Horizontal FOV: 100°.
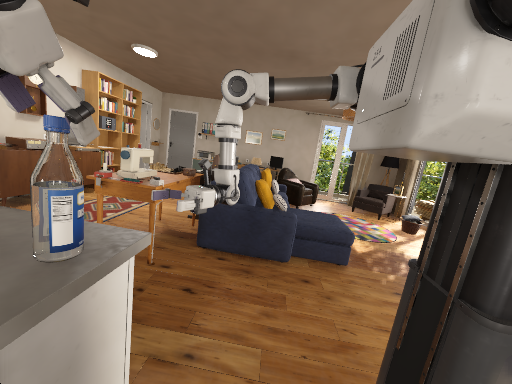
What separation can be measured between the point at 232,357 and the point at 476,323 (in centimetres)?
120.9

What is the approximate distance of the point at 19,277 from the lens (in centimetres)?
31.3

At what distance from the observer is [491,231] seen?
1.175ft

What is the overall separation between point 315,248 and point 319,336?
106.4 cm

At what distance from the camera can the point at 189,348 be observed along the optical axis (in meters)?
1.22

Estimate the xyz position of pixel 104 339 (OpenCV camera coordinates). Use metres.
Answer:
(-0.333, 0.324, 0.473)

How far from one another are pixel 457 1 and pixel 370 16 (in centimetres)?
231.8

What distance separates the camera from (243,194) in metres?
2.40

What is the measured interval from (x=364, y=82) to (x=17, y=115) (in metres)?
4.43

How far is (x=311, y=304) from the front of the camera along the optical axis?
1743 mm

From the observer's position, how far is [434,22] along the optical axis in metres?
0.28

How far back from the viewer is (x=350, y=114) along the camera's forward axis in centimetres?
358.3

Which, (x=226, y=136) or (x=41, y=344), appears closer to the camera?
(x=41, y=344)

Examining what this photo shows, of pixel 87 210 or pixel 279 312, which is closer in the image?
pixel 279 312

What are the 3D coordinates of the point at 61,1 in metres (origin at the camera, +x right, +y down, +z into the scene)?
(-2.198, -2.153, 2.429)

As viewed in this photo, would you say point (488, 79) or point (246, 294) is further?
point (246, 294)

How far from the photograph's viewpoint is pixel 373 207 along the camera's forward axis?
5.13 meters

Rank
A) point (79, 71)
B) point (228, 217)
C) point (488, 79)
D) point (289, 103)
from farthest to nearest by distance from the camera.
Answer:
point (289, 103), point (79, 71), point (228, 217), point (488, 79)

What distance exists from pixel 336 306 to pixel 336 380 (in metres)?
0.65

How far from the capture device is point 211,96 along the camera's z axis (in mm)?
6022

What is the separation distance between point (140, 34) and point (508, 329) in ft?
13.26

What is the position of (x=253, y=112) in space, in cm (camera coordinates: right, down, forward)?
(-7.3, -231.1, 624.8)

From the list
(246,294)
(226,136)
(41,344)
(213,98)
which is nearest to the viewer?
(41,344)
